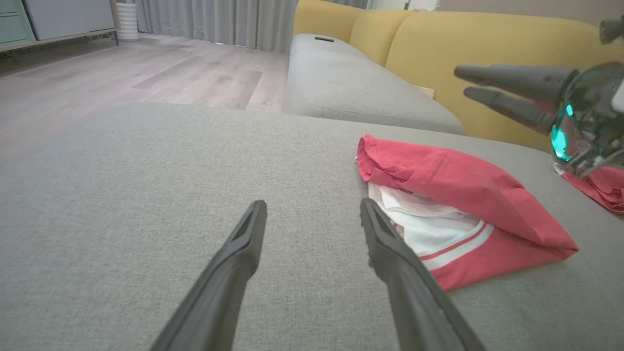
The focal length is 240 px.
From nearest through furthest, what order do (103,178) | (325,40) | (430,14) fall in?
(103,178) → (430,14) → (325,40)

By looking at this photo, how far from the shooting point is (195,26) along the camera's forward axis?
3189 millimetres

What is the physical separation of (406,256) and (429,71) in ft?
4.122

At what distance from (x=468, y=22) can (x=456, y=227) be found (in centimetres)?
105.2

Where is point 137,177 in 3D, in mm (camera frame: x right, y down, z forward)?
(-187, -9, 251)

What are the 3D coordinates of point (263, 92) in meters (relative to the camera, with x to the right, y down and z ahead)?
(-0.360, -0.697, 1.780)

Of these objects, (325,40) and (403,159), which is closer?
(403,159)

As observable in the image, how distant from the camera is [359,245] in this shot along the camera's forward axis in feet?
0.735

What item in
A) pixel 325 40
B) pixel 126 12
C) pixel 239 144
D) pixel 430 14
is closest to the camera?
pixel 239 144

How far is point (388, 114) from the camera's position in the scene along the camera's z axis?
701mm

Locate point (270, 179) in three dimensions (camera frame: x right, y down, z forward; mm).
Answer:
(-47, -8, 277)

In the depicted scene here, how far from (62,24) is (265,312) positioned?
8.817 ft

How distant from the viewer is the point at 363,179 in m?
0.278

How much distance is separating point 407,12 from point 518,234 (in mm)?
1757

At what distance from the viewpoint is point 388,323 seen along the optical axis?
0.179 m

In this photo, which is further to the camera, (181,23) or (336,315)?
(181,23)

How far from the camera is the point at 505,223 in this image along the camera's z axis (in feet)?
0.749

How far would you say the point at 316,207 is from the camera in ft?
0.828

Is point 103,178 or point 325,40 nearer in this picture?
point 103,178

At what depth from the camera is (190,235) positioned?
0.675 ft

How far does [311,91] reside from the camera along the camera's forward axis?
751 millimetres

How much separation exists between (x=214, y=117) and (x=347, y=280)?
0.348 metres

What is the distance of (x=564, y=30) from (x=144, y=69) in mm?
2351
